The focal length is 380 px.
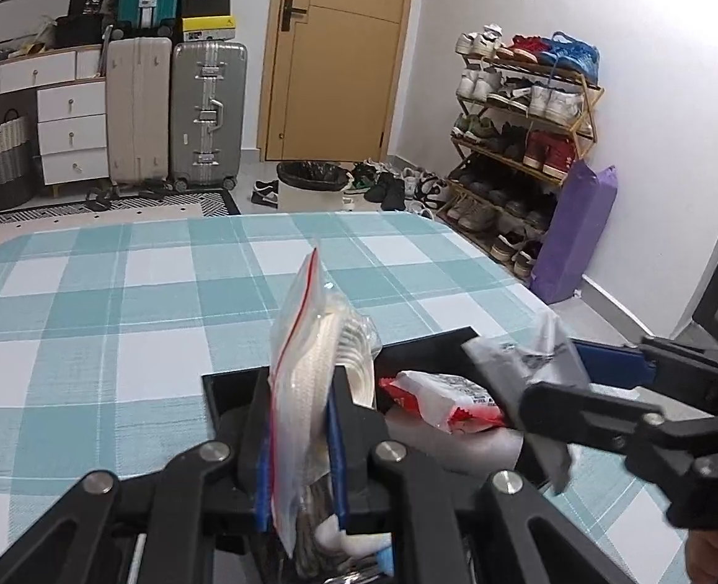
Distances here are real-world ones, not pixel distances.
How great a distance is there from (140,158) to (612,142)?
2.08m

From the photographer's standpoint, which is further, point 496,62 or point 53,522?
point 496,62

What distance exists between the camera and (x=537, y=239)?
1471 mm

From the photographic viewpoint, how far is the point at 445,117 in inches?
82.38

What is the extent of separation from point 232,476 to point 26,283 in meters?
0.38

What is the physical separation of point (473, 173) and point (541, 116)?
1.703ft

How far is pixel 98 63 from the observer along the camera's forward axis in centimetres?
115.5

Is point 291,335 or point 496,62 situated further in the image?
point 496,62

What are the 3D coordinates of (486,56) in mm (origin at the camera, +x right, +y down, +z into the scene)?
(605, -1022, 1393)

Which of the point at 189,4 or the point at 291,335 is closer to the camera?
the point at 291,335

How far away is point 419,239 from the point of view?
552 millimetres

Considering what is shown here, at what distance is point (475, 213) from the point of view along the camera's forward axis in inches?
70.61

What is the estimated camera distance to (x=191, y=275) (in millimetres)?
366

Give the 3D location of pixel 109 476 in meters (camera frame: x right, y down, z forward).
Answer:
(-0.051, 0.040, 0.061)

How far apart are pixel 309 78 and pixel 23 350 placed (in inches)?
90.39

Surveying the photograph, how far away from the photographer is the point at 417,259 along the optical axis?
49.5 centimetres

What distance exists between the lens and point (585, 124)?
122.2 cm

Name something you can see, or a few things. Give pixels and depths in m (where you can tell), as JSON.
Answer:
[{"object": "black box", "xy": [232, 395], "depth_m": 0.182}, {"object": "checked tablecloth", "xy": [71, 326], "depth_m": 0.260}, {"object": "clear zip bag", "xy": [301, 363]}]
